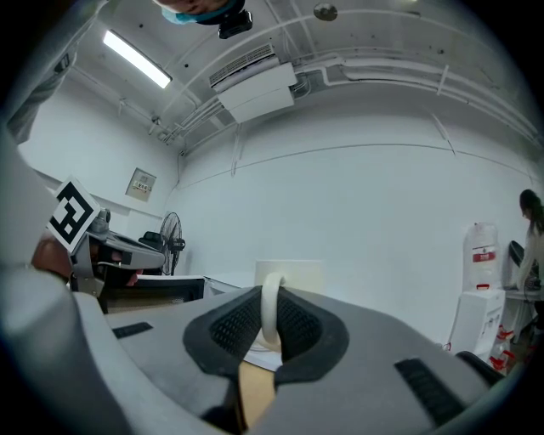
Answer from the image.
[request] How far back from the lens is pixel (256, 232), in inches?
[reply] 45.6in.
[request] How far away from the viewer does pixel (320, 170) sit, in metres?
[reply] 1.066m.
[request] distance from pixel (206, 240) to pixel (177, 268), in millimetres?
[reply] 761mm.
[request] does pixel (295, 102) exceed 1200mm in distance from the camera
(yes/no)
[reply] Yes.
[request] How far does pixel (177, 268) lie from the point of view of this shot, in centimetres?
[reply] 153.6cm.
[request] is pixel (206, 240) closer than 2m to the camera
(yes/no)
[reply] Yes.
